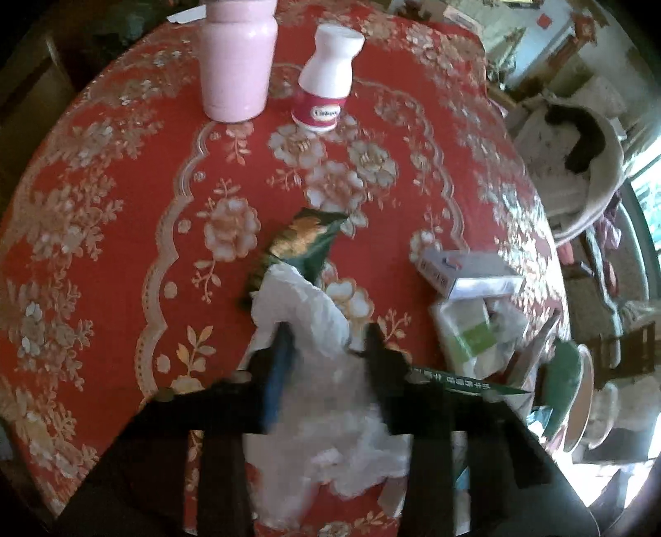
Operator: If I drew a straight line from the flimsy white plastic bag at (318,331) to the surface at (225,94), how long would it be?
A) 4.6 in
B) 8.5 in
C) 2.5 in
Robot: B
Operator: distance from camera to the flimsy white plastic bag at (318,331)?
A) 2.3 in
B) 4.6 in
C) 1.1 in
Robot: B
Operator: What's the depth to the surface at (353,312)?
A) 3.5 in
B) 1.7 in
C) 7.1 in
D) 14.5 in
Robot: C
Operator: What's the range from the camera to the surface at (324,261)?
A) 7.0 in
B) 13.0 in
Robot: A
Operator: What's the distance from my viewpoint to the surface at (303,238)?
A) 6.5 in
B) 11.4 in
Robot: A
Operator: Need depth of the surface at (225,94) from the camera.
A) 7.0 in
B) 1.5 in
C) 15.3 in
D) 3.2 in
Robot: A
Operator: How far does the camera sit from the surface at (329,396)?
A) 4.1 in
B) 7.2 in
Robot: A
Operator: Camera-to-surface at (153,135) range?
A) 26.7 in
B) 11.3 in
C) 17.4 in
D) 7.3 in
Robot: D
